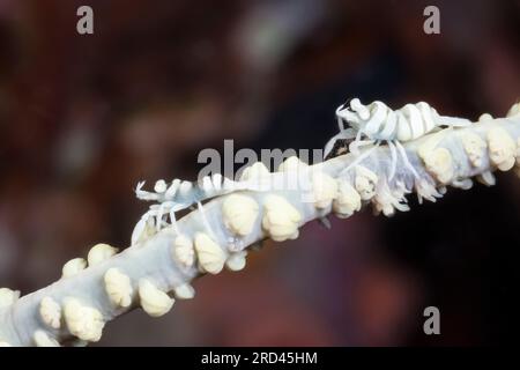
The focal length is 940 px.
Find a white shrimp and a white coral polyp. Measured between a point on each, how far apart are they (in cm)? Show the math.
White shrimp: pixel (387, 128), depth: about 9.3 cm
White coral polyp: pixel (280, 219), depth: about 8.7 cm
Offset in the image plane: about 1.4 cm
Depth offset = 9.3 - 8.7 = 0.6 cm
Distance = sqrt(offset in the image plane^2 + depth offset^2) = sqrt(1.4^2 + 0.6^2) = 1.5 cm
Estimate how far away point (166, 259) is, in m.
0.090
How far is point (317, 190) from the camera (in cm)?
8.9
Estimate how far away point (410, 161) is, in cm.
9.5
